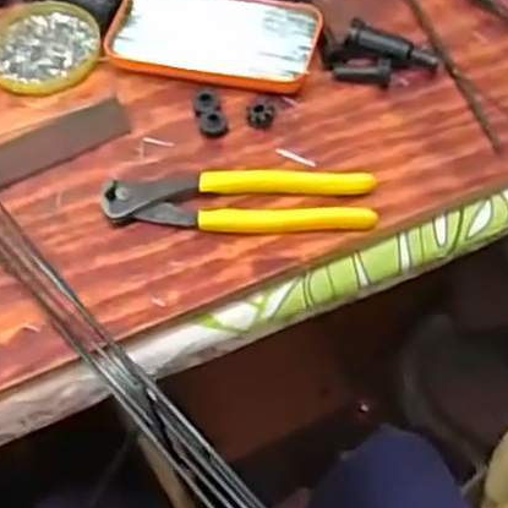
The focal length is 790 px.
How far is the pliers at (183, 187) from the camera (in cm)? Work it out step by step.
Opposite edges: (102, 208), (373, 210)
True size parallel to the image plane ≈ 16.6 cm
Size in the image = √((373 − 102)² + (210 − 208)²) = 271 px
Depth = focal length × true size ÷ size in the image = 790 × 16.6 ÷ 271 = 48.4 cm
